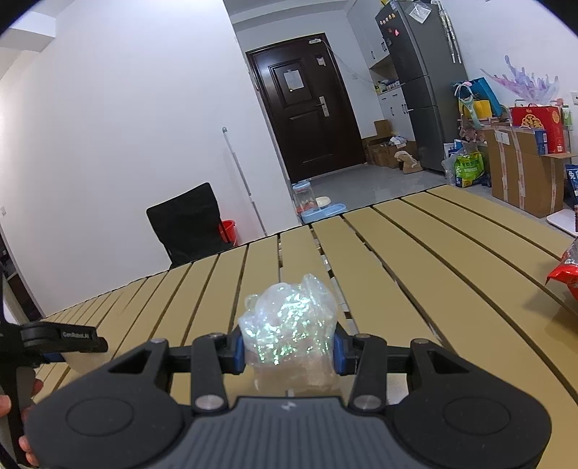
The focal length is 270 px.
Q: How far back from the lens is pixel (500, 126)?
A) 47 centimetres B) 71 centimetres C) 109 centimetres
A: C)
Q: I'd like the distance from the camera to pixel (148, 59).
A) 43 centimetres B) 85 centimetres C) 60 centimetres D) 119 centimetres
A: D)
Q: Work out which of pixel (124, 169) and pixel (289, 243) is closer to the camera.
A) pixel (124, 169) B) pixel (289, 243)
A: B)
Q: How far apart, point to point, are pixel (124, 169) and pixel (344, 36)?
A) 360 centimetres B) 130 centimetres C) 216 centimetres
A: A)
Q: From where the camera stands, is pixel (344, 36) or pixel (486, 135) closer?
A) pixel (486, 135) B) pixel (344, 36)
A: A)
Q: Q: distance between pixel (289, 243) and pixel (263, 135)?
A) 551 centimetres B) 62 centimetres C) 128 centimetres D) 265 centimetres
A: C)
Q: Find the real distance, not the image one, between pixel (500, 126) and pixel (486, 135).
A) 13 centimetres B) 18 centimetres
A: B)
